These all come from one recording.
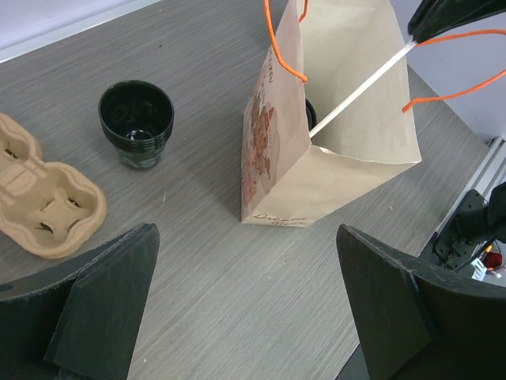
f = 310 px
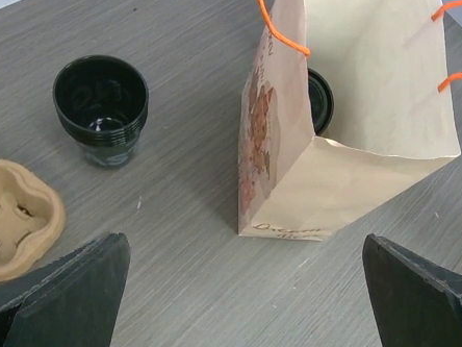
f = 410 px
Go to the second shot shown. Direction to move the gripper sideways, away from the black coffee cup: left.
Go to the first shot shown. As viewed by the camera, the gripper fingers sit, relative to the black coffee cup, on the right.
